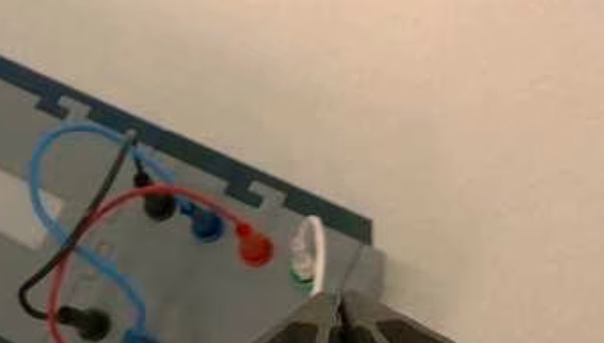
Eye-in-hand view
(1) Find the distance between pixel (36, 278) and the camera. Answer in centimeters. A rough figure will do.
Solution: 30 cm
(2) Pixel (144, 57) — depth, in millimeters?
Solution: 447 mm
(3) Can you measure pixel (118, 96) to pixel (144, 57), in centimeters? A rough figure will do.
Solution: 3 cm
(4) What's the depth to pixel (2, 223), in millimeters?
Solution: 327 mm
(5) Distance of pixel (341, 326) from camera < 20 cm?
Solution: Yes
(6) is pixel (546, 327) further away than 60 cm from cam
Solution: No
